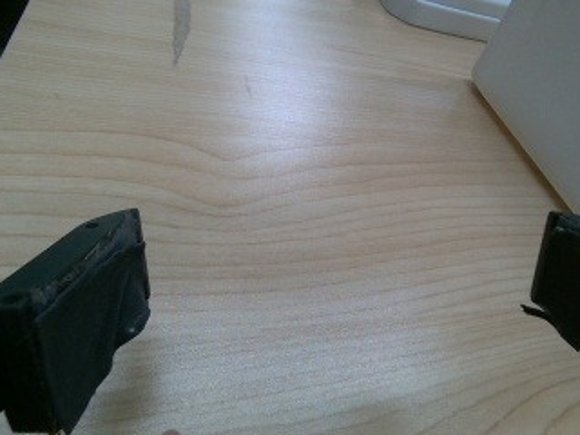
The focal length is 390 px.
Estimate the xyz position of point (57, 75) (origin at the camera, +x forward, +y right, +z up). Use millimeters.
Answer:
(170, -100, 61)

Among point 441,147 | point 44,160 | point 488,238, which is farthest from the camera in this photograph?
point 441,147

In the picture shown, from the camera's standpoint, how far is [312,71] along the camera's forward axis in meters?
0.224

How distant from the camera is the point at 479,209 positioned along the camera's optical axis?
18.1 cm

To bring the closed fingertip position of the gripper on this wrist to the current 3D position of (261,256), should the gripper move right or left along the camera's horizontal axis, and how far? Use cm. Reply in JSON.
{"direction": "left", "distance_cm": 2.2}

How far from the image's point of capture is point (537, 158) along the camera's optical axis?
8.23 inches

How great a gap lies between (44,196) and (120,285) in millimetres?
76

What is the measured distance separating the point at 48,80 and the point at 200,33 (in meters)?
0.088

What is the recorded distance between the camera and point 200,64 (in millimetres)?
201

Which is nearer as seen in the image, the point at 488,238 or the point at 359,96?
the point at 488,238

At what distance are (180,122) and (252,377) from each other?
110mm

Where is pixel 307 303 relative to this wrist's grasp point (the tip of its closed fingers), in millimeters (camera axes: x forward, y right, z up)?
(15, -7, -20)

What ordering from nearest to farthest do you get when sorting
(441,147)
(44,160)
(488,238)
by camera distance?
(44,160) < (488,238) < (441,147)

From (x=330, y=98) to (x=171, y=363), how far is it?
155 mm

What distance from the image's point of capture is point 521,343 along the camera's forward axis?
0.451 feet

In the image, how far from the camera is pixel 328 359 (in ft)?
0.385

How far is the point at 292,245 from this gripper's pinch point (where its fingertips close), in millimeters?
30

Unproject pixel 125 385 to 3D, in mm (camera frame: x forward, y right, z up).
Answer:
(101, -42, -43)

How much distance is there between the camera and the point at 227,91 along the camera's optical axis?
0.191 metres

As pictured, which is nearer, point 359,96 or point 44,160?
point 44,160

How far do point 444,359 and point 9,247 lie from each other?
0.454ft

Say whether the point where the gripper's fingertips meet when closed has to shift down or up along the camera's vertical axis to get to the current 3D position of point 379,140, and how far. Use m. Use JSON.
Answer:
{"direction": "up", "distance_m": 0.046}

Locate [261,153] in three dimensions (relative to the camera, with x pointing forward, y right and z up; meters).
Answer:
(0.169, -0.012, 0.027)

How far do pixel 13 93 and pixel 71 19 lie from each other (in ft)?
0.219

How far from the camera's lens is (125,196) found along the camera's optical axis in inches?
5.43

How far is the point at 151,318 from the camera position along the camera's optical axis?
0.113m
